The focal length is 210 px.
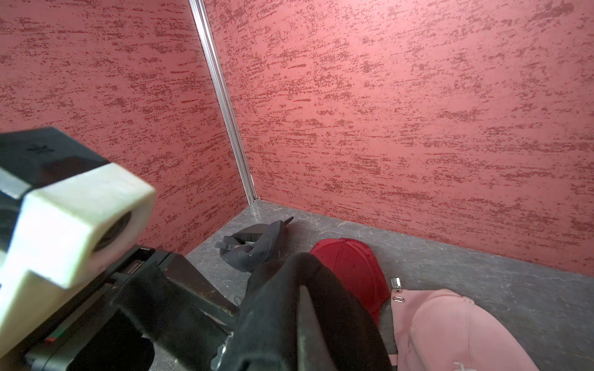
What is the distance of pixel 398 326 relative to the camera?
0.402m

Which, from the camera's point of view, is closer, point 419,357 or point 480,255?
point 419,357

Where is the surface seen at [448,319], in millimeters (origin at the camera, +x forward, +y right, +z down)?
(340, 254, 210)

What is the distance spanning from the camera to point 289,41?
0.577 m

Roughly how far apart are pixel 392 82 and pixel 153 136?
697mm

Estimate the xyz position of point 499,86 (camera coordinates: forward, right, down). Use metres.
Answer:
(0.379, 0.377, -0.162)

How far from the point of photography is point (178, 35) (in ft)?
2.234

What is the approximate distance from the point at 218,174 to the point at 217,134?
0.149 meters

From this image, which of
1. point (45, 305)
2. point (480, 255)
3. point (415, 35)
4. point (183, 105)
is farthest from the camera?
point (183, 105)

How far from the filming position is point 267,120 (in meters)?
0.755

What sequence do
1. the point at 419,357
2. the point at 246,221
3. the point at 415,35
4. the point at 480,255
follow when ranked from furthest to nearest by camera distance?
the point at 246,221 → the point at 480,255 → the point at 415,35 → the point at 419,357

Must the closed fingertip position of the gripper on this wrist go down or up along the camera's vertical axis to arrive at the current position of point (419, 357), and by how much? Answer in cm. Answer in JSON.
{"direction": "down", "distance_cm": 20.5}

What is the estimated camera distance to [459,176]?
47.6 cm

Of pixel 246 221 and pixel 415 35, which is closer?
pixel 415 35

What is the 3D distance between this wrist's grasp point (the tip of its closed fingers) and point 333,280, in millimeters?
29

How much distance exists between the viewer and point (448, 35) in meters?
0.389

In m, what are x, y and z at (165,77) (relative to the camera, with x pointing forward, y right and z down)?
(0.667, -0.408, -0.311)

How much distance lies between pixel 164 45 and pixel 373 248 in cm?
85.5

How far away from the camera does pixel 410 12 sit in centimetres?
40.6

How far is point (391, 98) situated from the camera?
48.9 centimetres

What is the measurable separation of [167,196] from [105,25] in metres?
0.463

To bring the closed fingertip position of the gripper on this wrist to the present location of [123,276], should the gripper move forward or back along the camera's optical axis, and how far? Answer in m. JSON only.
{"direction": "forward", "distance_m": 0.033}

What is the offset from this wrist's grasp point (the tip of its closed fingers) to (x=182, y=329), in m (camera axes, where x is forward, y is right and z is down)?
(0.045, -0.075, 0.042)

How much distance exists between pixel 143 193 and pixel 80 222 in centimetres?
2.4

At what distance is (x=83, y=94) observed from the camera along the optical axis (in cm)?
52.3

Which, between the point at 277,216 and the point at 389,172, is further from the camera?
the point at 277,216

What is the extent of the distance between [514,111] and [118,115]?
3.020ft
